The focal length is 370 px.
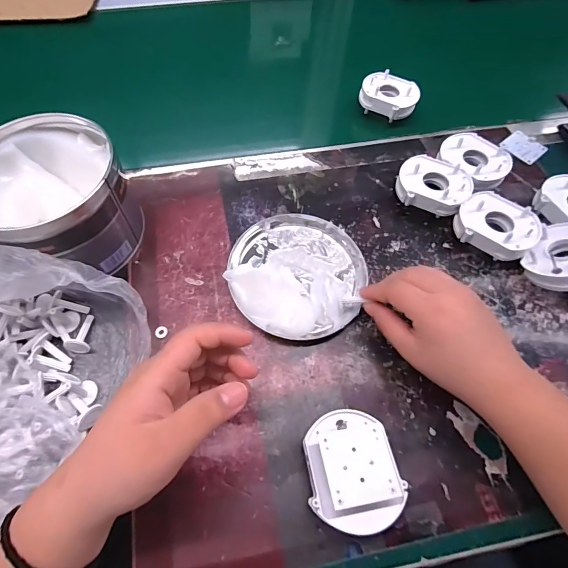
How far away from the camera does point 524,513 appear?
29.7 centimetres

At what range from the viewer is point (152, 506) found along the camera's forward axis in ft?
0.909

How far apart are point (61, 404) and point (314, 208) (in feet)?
0.959

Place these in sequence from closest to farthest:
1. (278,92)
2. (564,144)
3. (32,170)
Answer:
(32,170) < (564,144) < (278,92)

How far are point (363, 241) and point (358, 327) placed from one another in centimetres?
9.4

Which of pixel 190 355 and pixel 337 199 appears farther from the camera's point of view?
pixel 337 199

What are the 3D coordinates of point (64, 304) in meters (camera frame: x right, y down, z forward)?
(-0.199, 0.017, 0.325)

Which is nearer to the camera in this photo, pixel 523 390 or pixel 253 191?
pixel 523 390

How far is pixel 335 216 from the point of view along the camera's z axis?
0.397m

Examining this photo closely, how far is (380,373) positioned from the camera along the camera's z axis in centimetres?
33.1

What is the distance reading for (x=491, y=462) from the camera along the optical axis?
12.15 inches

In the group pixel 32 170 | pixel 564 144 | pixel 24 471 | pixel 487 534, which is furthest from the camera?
pixel 564 144

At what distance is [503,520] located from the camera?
0.293m

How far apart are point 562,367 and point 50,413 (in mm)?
412

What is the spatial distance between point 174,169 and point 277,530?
1.173 feet

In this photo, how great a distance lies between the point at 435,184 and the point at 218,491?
0.347m

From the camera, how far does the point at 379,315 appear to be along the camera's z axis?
1.049 ft

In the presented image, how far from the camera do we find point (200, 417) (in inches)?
7.79

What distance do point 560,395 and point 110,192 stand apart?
0.360 metres

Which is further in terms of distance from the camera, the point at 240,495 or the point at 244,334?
the point at 240,495

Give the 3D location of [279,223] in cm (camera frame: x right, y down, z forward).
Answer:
(-0.6, -6.5, 38.8)

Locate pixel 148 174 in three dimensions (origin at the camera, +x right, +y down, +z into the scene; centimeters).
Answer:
(-16.0, -13.0, 41.2)

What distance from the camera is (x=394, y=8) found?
67.7 cm
